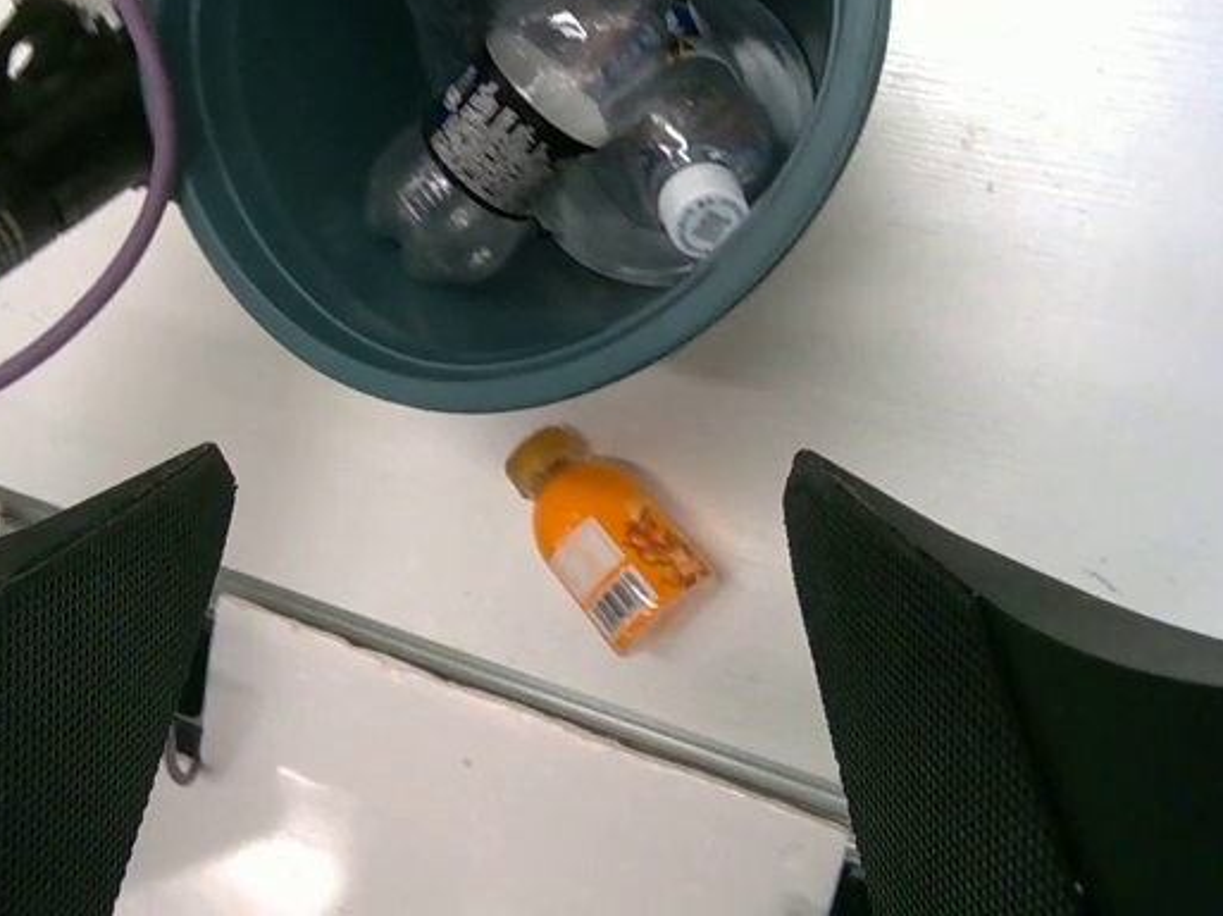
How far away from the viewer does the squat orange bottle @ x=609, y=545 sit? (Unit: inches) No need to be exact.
18 inches.
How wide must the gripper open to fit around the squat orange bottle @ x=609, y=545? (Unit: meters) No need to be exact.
Somewhere near 0.06 meters.
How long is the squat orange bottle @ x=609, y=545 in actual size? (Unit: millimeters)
I'd guess 118 millimeters.
